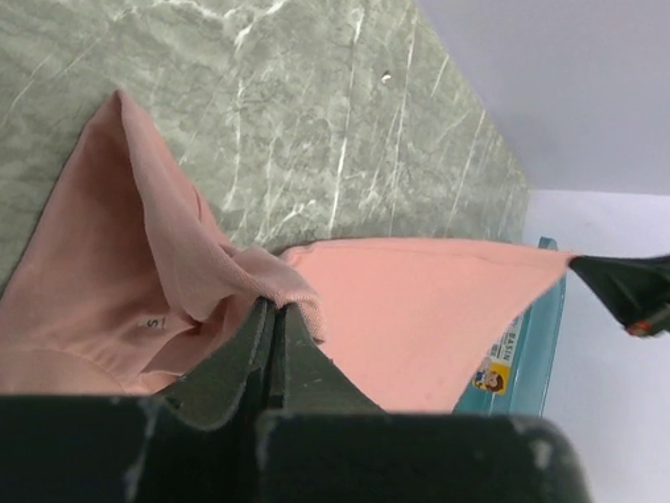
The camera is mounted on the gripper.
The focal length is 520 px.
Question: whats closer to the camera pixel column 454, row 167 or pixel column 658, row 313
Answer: pixel column 658, row 313

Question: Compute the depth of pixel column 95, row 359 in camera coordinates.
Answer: about 25.0 cm

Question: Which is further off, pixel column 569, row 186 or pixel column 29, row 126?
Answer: pixel column 569, row 186

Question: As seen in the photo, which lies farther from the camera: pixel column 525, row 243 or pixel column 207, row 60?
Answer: pixel column 525, row 243

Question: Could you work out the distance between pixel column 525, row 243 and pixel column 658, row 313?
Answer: about 49.1 cm

